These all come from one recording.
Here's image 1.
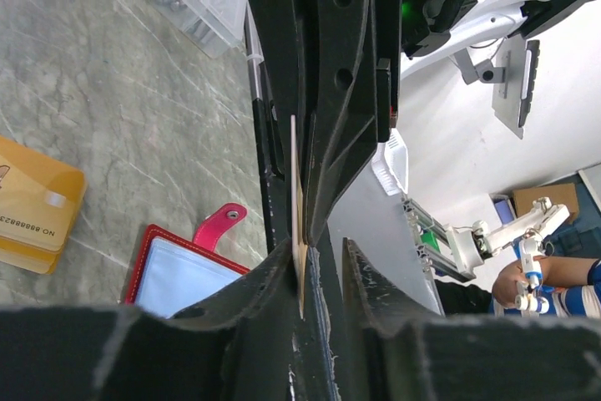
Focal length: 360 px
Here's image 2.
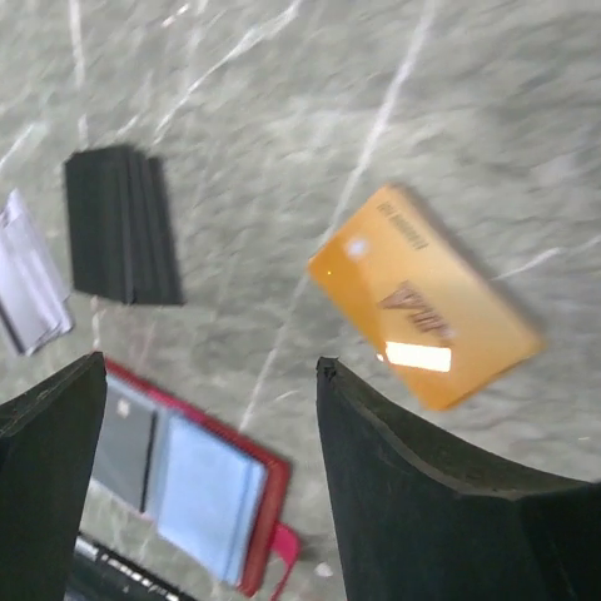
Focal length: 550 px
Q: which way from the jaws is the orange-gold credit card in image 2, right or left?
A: Right
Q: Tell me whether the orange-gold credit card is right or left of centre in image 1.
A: Left
